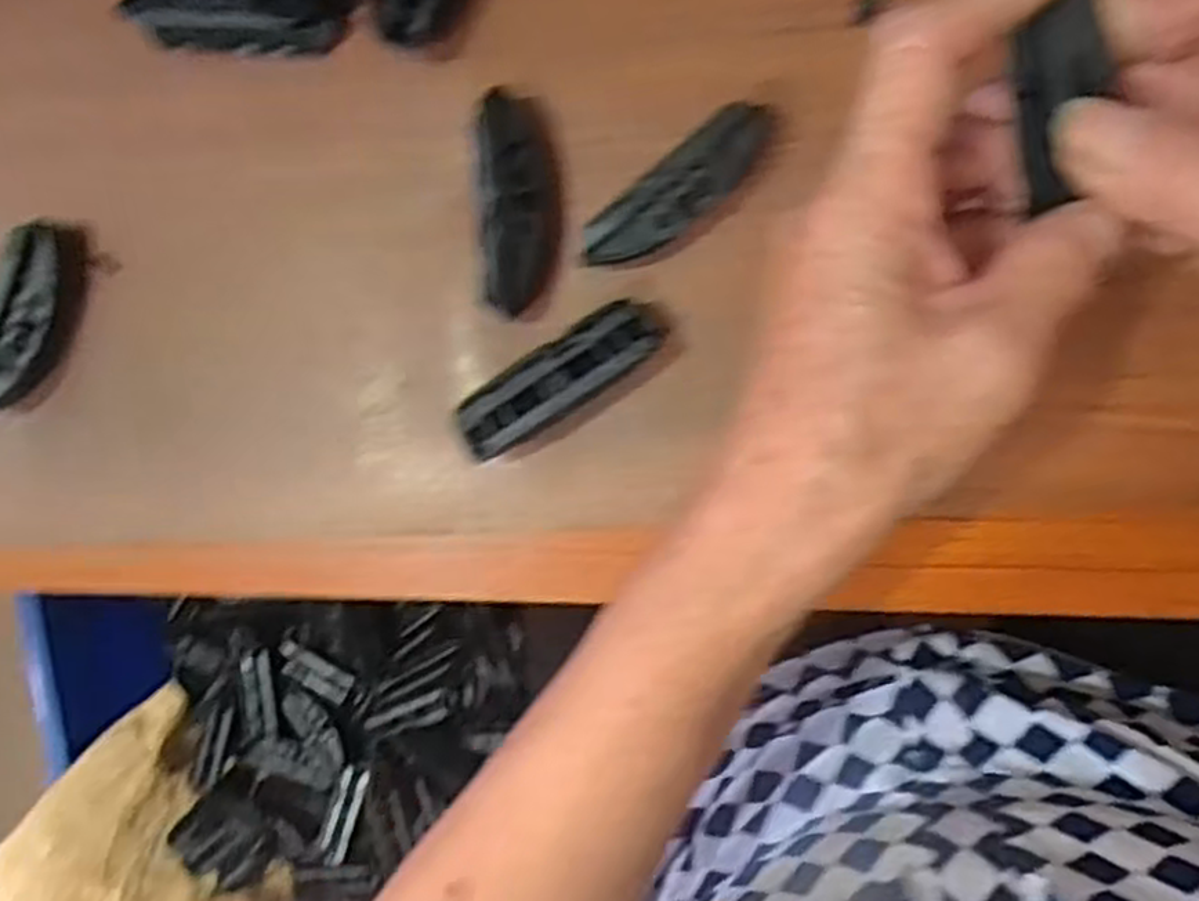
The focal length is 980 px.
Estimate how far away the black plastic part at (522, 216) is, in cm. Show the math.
Opposite edges: (502, 86), (515, 317)
Actual span: about 7.5 cm
Span in pixels = sqrt((515 - 502)^2 + (317 - 86)^2) = 231 px
Distance = focal length * actual span / span in pixels = 980 * 7.5 / 231 = 31.8 cm
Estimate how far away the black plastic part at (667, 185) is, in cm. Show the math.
Opposite edges: (591, 266), (775, 109)
Actual span: about 7.6 cm
Span in pixels = sqrt((775 - 591)^2 + (266 - 109)^2) = 242 px
Distance = focal length * actual span / span in pixels = 980 * 7.6 / 242 = 30.8 cm
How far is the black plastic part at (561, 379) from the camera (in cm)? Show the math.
Opposite edges: (462, 440), (661, 312)
Actual span: about 7.7 cm
Span in pixels = sqrt((661 - 462)^2 + (440 - 312)^2) = 237 px
Distance = focal length * actual span / span in pixels = 980 * 7.7 / 237 = 31.8 cm
